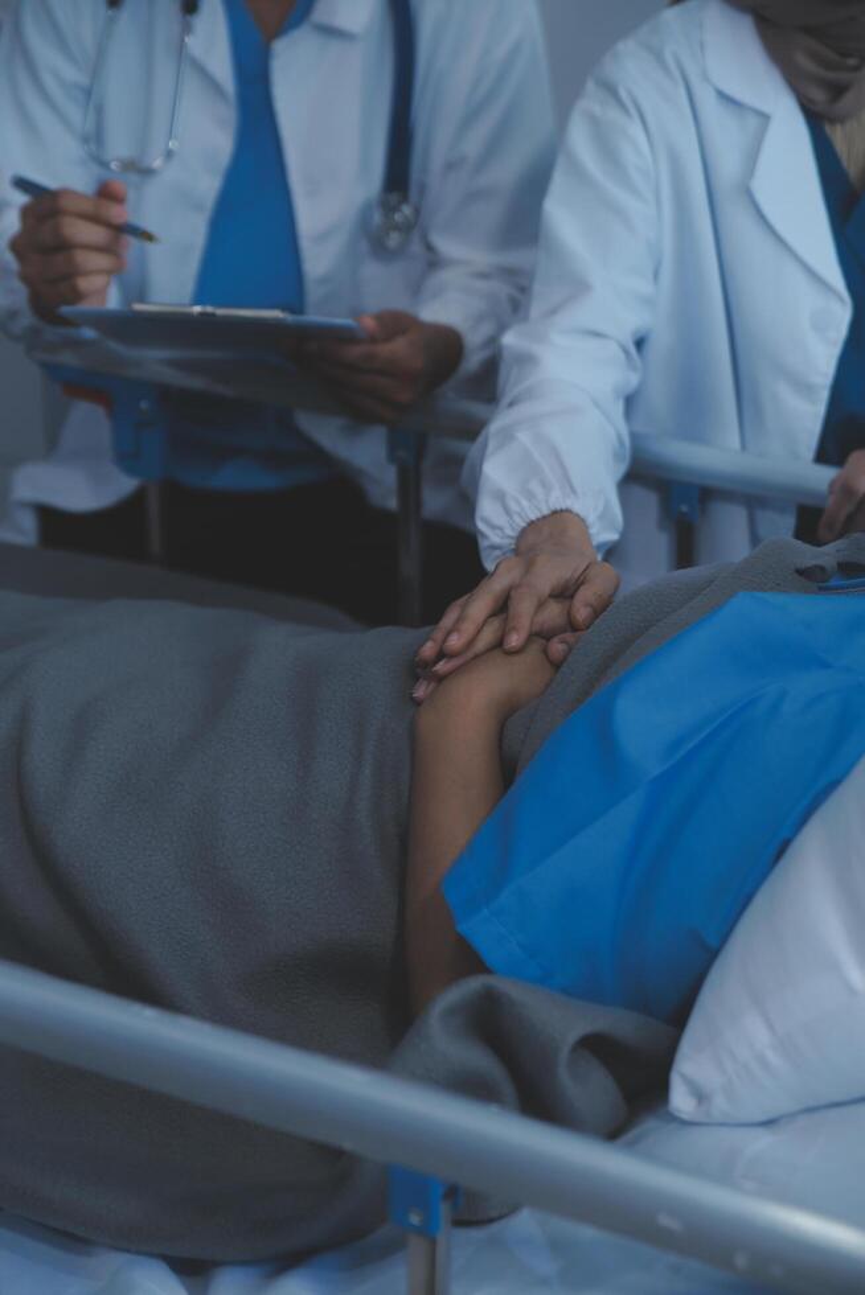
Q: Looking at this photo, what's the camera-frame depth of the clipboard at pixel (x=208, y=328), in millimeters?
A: Approx. 2166 mm
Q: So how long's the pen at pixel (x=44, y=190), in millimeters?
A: Approx. 143 mm
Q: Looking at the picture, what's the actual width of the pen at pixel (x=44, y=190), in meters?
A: Approx. 0.011 m
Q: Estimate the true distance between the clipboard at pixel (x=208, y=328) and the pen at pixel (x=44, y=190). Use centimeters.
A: Approx. 26.5 cm
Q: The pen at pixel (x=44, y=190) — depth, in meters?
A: Approx. 2.316 m
